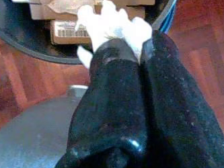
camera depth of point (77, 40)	43.5 centimetres
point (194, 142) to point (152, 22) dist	34.8 centimetres
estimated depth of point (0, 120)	68.1 centimetres
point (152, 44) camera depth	7.5 centimetres
